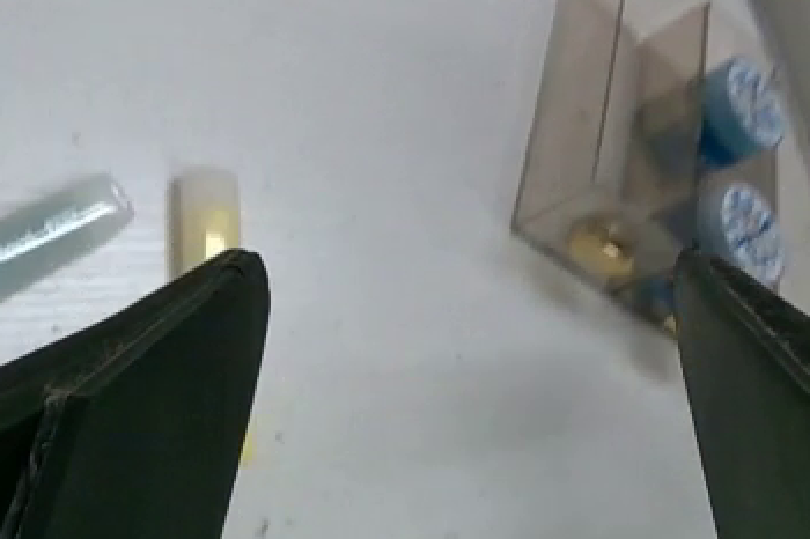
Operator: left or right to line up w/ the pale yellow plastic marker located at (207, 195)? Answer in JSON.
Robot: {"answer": "left"}
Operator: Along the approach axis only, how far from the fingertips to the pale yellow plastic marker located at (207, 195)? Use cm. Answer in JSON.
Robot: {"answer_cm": 13.9}
